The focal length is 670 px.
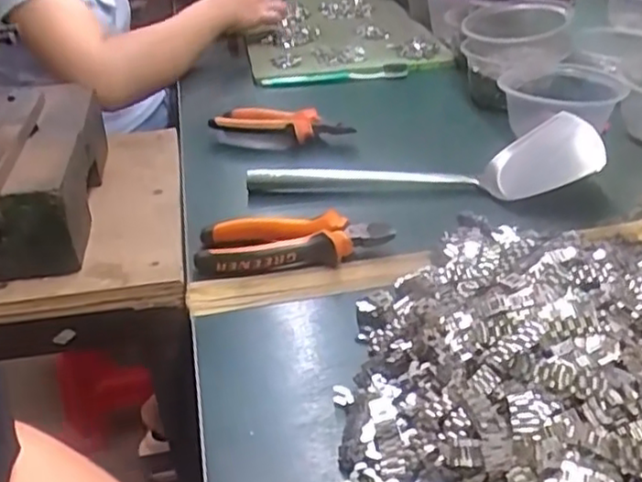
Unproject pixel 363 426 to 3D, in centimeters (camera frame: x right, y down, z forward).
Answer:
(2.3, 10.2, 36.9)

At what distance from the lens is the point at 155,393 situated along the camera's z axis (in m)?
0.568

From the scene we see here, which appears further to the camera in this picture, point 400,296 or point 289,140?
point 289,140

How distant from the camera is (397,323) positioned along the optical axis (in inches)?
17.48

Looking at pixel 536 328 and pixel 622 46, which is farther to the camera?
pixel 622 46

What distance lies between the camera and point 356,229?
52.5 centimetres

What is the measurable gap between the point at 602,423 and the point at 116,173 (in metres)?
0.537

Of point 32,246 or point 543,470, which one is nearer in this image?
point 543,470

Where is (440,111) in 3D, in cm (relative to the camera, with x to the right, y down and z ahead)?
(15.8, -17.2, 89.9)

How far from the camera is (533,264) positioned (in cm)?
46.0

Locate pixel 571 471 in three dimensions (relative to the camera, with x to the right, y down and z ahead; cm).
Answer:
(11.8, 10.8, 32.0)

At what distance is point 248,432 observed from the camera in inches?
15.20

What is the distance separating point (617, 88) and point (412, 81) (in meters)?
0.297

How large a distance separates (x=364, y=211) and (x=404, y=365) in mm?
243

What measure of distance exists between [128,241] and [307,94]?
389 millimetres

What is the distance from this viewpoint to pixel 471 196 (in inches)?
23.74

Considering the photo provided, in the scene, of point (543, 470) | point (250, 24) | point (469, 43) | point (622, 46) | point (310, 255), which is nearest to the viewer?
point (543, 470)

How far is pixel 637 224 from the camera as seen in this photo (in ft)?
1.837

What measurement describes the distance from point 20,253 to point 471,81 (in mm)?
545

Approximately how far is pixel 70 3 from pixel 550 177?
766mm

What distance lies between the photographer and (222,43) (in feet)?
3.445

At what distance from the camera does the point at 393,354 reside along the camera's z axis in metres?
0.416

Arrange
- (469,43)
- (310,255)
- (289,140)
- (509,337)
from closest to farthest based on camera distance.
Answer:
1. (509,337)
2. (310,255)
3. (289,140)
4. (469,43)
